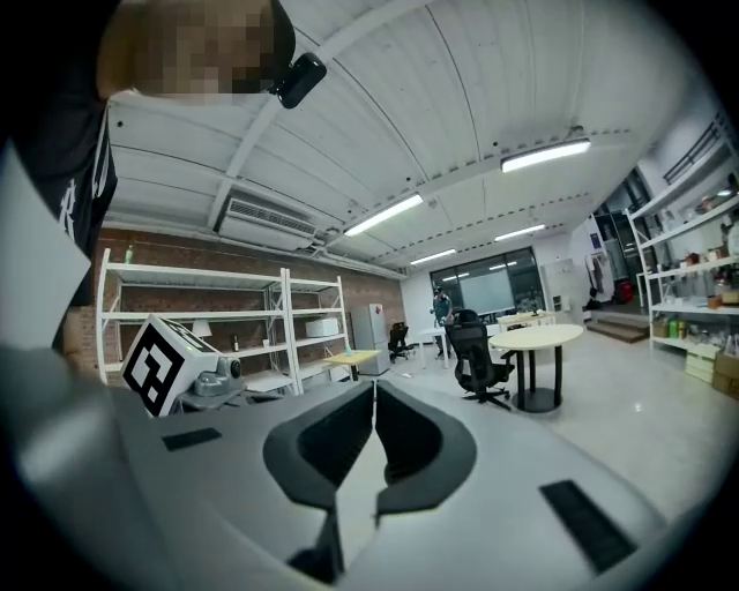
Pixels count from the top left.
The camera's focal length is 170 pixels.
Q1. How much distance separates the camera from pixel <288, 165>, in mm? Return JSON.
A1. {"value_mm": 1545}

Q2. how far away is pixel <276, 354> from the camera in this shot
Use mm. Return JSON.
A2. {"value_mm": 2389}

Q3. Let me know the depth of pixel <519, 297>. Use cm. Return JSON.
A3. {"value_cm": 463.9}

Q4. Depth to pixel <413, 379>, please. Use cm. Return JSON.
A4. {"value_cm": 304.7}

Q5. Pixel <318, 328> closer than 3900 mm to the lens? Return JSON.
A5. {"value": true}

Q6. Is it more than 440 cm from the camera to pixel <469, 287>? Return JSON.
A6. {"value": true}

